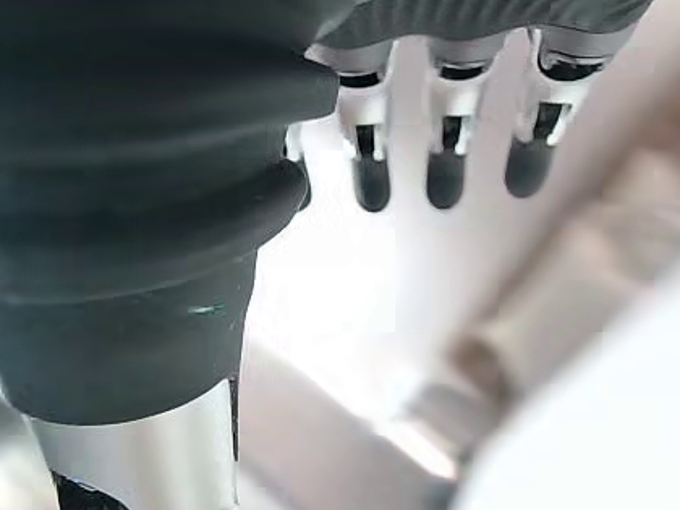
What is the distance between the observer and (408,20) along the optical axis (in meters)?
0.095

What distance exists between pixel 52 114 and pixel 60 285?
0.015 meters

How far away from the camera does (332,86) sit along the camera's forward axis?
77 millimetres

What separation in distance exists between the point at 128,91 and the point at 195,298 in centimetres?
2.4

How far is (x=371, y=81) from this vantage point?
143 millimetres

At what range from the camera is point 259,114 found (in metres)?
0.067

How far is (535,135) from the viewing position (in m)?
0.145

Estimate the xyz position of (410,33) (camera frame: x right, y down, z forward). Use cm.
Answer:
(1.3, -4.0, 10.1)

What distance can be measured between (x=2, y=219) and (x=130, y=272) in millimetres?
12

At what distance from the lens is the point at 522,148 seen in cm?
15.0

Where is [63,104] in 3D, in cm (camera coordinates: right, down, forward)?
(-2.4, -1.3, 4.9)

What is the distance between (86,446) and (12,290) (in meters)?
0.027

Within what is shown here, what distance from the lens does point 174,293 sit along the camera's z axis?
63mm

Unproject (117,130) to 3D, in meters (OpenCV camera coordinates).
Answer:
(-0.021, -0.012, 0.053)

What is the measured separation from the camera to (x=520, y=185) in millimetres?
168

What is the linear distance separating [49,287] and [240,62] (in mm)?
32

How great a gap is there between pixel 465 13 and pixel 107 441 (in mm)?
86

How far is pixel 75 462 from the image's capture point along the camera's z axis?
68 millimetres
